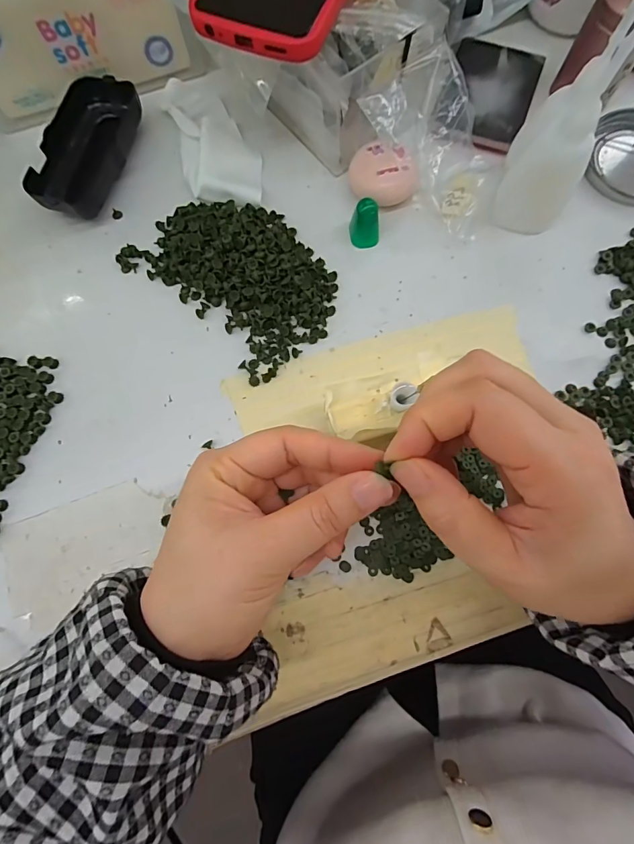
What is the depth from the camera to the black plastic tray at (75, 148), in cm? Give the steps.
Edges: (113, 76), (55, 211)
Real size across the line of sight ≈ 10.8 cm
Size in pixels = √((113 - 55)² + (211 - 76)²) = 147 px
Focal length ≈ 400 px
Depth = focal length × real size / size in pixels = 400 × 10.8 / 147 = 29.4 cm
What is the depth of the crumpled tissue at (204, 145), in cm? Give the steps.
Edges: (216, 70), (244, 203)
Real size across the line of sight ≈ 10.3 cm
Size in pixels = √((244 - 216)² + (203 - 70)²) = 136 px
Depth = focal length × real size / size in pixels = 400 × 10.3 / 136 = 30.3 cm
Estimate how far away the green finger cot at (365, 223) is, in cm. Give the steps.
Edges: (365, 197), (365, 249)
Real size across the line of sight ≈ 3.6 cm
Size in pixels = 249 - 197 = 52 px
Depth = focal length × real size / size in pixels = 400 × 3.6 / 52 = 27.7 cm
